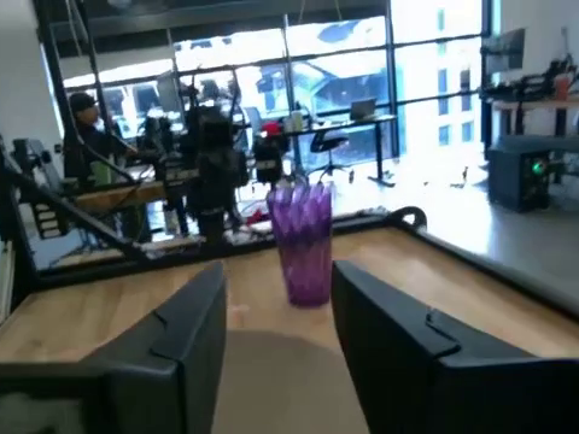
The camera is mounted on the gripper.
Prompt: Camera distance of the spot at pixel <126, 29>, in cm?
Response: Close to 450.1 centimeters.

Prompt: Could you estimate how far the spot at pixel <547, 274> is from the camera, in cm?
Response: Roughly 232.2 centimeters.

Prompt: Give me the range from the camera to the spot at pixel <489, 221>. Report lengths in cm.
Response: 321.3 centimeters, roughly.

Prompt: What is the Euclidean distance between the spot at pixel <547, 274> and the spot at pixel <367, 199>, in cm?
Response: I'd say 200.4 centimeters.

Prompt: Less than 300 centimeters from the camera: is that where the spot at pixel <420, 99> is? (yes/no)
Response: no

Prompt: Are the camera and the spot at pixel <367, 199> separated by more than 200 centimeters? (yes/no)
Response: yes

